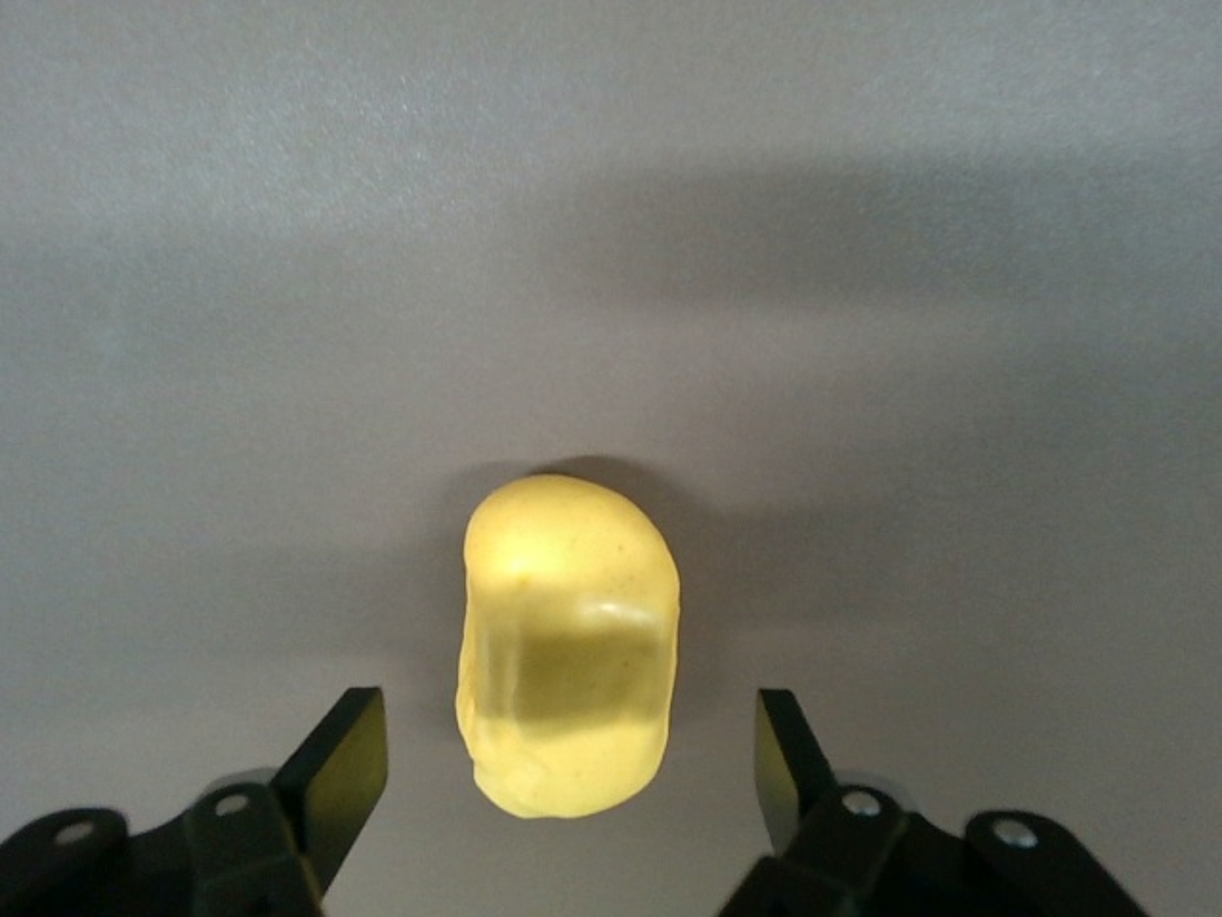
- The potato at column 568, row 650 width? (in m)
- About 0.05 m
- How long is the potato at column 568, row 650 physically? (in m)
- About 0.08 m
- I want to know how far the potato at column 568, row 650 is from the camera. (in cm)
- About 17 cm
